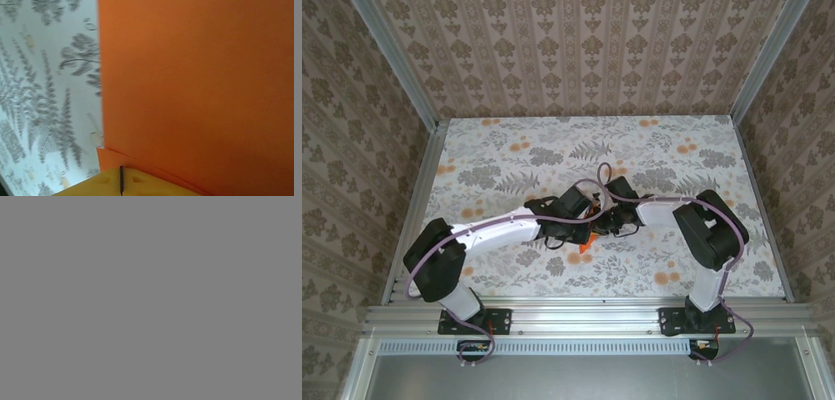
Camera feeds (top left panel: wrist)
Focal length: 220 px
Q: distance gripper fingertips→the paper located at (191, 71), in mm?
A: I estimate 55 mm.
